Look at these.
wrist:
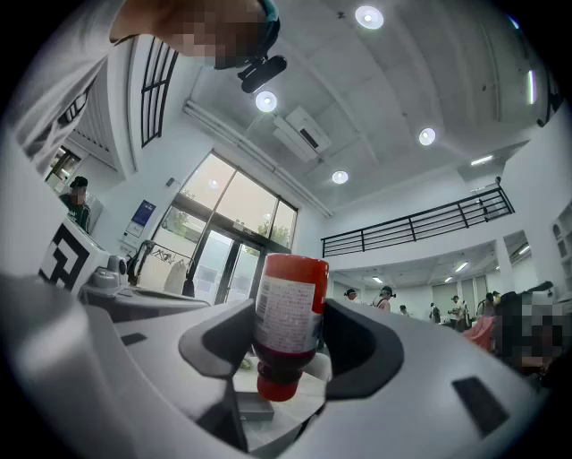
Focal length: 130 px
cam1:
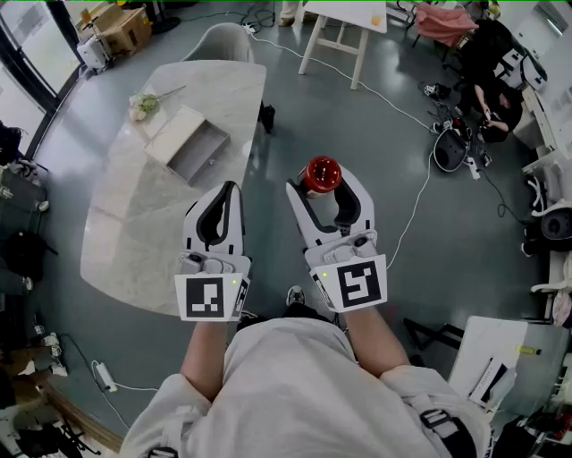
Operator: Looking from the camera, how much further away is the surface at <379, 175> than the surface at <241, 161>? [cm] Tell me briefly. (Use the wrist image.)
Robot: About 63 cm further away.
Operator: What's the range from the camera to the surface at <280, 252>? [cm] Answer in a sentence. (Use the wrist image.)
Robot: It's about 411 cm away.
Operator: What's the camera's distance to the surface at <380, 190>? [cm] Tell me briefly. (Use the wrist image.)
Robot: Approximately 402 cm.
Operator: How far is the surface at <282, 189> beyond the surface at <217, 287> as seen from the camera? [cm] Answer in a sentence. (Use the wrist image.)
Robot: It's 173 cm farther away.
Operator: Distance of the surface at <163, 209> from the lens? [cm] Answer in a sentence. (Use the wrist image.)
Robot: Its depth is about 207 cm.
